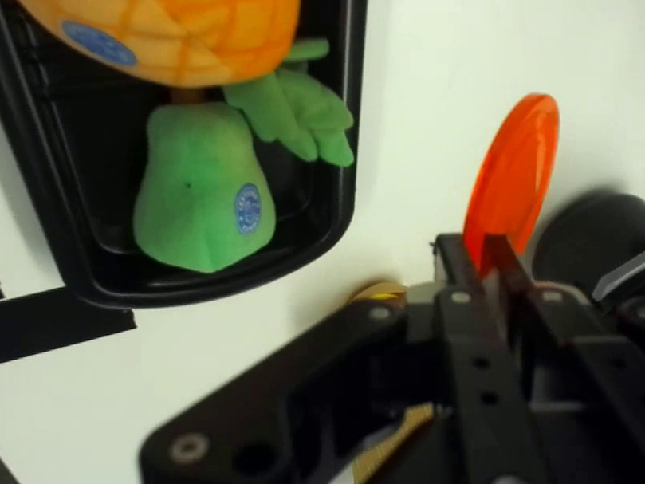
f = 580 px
1. Should a rope on the green plush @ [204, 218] be pulled leftwards to centre it in the frame?
No.
2. After a pan to centre the green plush that goes twice as far as needed, on which side of centre does the green plush end up, right or left?
Right.
